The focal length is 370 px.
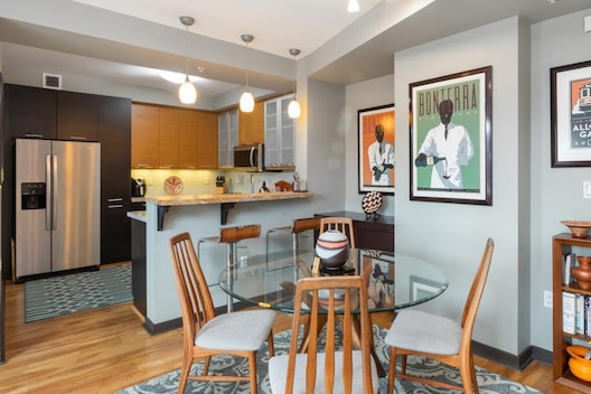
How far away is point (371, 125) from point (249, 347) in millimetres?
2997

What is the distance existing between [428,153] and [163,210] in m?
2.25

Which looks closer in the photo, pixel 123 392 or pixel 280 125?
pixel 123 392

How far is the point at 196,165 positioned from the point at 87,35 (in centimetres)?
354

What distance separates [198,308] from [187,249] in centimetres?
35

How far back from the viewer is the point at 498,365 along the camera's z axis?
2.56 metres

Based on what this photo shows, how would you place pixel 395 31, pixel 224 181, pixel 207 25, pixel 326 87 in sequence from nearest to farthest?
pixel 395 31, pixel 207 25, pixel 326 87, pixel 224 181

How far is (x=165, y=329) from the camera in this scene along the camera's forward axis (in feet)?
10.7

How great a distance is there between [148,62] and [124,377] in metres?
2.74

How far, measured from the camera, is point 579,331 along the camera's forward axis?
7.46 feet

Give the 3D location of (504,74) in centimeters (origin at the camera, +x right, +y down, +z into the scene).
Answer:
(145, -85, 256)

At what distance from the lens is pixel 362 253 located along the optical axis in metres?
2.87

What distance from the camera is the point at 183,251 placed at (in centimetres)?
219

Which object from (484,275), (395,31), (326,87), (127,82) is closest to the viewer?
(484,275)

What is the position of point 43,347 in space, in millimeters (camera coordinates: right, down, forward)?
(-1954, 1171, 2977)

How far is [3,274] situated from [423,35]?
5.44 meters

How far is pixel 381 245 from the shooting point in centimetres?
357

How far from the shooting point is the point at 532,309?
2642mm

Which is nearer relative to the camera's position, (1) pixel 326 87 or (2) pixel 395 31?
(2) pixel 395 31

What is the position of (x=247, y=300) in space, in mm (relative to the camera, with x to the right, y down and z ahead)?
(-240, 530, 1915)

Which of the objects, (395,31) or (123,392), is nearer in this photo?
(123,392)

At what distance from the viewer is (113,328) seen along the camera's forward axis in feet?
11.0

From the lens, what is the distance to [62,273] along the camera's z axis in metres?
5.15
